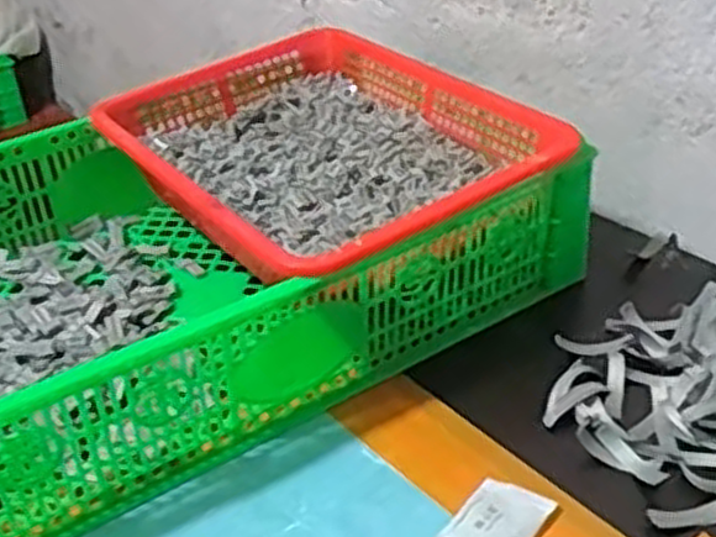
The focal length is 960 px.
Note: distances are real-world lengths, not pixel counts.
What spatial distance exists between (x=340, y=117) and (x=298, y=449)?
0.296 m

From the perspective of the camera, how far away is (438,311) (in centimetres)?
61.1

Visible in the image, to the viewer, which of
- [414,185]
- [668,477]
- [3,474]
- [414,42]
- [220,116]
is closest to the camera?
[3,474]

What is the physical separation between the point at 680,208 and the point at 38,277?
46.2 centimetres

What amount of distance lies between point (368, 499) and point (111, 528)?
0.136m

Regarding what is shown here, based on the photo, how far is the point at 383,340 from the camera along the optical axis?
58.8 centimetres

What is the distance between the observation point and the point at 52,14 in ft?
4.643

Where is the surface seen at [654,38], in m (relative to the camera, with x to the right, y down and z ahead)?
(0.203, -0.157, 0.665)

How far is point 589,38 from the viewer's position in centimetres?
70.8

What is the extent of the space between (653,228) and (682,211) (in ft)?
0.088

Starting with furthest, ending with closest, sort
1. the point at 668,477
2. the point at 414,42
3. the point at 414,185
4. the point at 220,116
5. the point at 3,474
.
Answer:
the point at 414,42 > the point at 220,116 > the point at 414,185 > the point at 668,477 > the point at 3,474

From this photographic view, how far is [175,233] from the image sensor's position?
729mm

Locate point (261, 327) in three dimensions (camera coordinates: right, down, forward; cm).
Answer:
(-5.3, 3.2, 51.8)

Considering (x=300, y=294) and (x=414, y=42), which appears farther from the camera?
(x=414, y=42)

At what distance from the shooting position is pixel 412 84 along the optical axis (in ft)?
2.446

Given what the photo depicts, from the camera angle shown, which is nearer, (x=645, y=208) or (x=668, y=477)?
(x=668, y=477)

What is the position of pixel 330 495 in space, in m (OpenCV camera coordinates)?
(-0.015, 0.122, 0.511)

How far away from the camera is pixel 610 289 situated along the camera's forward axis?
0.676 metres

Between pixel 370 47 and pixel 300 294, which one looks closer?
pixel 300 294

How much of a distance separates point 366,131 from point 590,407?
28.0 cm

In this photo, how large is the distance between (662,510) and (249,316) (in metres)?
0.234

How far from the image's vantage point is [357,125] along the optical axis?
0.732 metres

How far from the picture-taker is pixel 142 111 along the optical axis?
72.6 cm
